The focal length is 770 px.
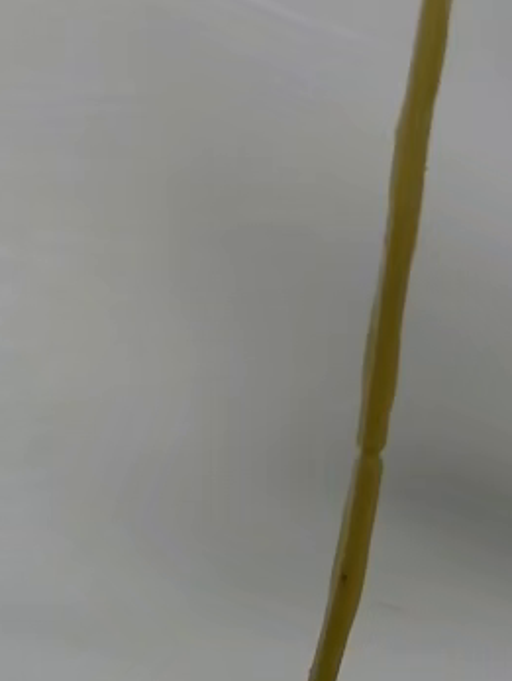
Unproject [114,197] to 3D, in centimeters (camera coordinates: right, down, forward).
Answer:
(-3.3, -3.3, 18.3)

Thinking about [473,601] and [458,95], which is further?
[473,601]

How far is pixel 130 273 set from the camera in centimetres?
19.3

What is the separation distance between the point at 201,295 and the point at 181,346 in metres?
0.016

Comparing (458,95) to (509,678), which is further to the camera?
(509,678)

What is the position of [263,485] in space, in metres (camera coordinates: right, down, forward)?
(0.002, 0.044, 0.231)

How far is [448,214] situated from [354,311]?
0.033 metres

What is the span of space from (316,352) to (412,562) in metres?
0.090

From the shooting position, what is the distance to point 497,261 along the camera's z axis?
7.45 inches

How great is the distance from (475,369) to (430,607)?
0.331ft

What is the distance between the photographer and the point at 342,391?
0.212 metres

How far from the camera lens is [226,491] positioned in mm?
233

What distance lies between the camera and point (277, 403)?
8.43 inches

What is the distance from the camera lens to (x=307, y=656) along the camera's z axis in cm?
27.8

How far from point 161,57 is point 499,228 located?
86 mm

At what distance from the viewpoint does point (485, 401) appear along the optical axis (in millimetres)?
212

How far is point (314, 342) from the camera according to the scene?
0.203m

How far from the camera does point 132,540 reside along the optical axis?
0.246 metres

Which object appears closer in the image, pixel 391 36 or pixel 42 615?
pixel 391 36

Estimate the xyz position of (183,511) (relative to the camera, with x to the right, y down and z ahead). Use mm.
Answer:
(-23, 53, 238)
